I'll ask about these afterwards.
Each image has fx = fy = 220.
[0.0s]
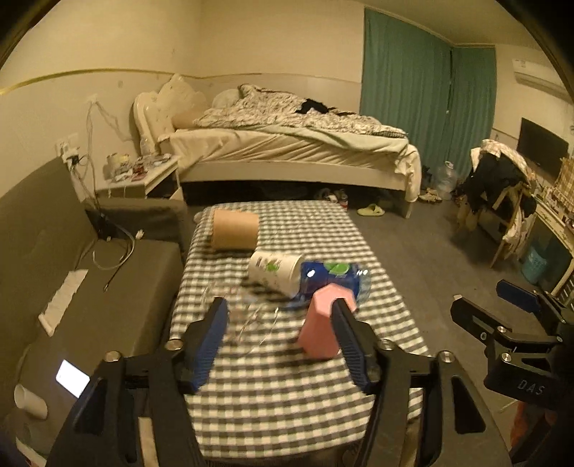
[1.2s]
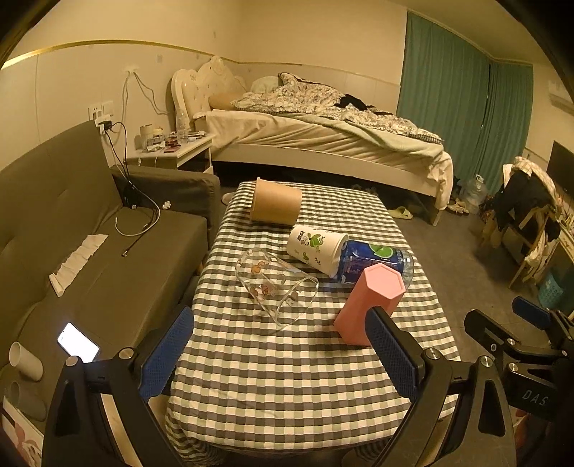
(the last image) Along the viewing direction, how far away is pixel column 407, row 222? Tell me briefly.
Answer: It's roughly 58.9 inches from the lens.
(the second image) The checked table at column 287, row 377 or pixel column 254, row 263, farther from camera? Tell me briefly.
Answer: Pixel column 254, row 263 is farther.
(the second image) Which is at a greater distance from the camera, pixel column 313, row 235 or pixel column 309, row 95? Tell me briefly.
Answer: Pixel column 309, row 95 is further.
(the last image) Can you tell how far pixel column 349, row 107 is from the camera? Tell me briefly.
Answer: The camera is 59.6 inches from pixel column 349, row 107.
